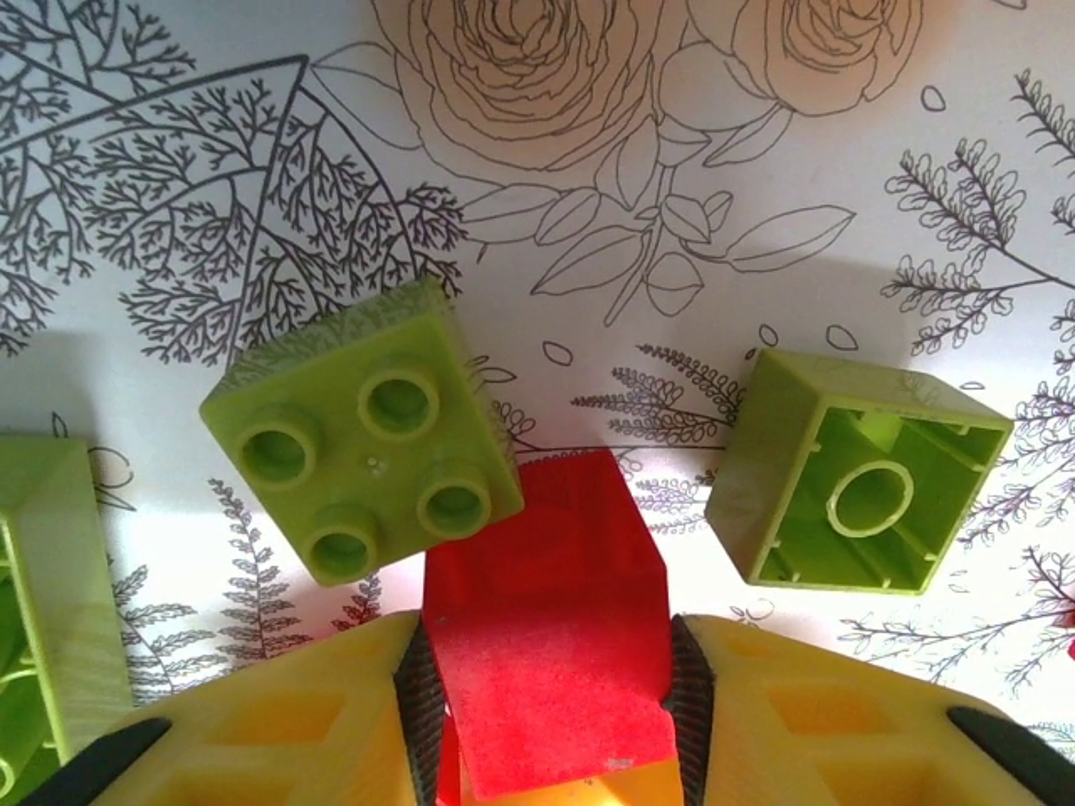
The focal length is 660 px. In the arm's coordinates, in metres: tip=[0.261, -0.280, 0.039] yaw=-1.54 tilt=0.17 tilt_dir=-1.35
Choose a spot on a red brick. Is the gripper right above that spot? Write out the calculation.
Red brick: at (534, 573)
Spot straight below the gripper: (555, 643)
Gap right in the image ≈ -0.003 m
Gap up in the image ≈ 0.013 m
Image right, in the arm's axes = (cos(yaw), sin(yaw)) = (cos(-1.54), sin(-1.54)) = (0.031, -1.000)
Image up, in the arm's axes = (-sin(yaw), cos(yaw)) = (1.000, 0.031)
Move = gap right × image right + gap up × image up = -0.003 × (0.031, -1.000) + 0.013 × (1.000, 0.031) = (0.013, 0.003) m
Goal = tip + move = (0.261, -0.280) + (0.013, 0.003) = (0.274, -0.277) m
Distance to move = √(0.013² + 0.003²) = 0.013 m
Lined up (within 0.02 m)? 0.013 < 0.02, so yes
